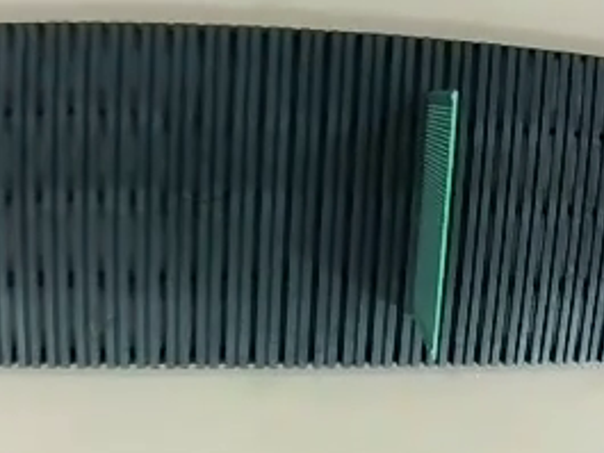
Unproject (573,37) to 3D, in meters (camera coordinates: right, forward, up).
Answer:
(0.155, 0.447, 0.111)

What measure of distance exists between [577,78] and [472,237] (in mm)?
106

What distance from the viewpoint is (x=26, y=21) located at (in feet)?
1.322

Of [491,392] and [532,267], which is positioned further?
[491,392]

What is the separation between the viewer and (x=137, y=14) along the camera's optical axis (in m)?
0.412

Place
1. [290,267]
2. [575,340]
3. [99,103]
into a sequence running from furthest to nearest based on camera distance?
1. [575,340]
2. [290,267]
3. [99,103]

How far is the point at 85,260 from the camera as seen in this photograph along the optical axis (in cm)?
40.8

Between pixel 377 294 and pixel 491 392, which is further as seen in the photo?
pixel 491 392

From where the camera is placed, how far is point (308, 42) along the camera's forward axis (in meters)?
0.406

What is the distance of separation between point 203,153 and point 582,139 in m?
0.206

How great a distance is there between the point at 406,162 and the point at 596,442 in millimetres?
229

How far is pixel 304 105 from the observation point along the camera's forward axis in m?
0.411

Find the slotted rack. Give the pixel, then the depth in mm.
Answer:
[283,237], 422 mm

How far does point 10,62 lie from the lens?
38.6 cm

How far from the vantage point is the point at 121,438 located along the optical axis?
17.58 inches

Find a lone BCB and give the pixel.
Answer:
(434, 221)

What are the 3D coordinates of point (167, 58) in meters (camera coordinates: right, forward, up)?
(-0.067, 0.398, 0.084)

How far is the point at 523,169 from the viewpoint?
1.423 ft

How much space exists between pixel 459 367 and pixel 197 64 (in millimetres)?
228
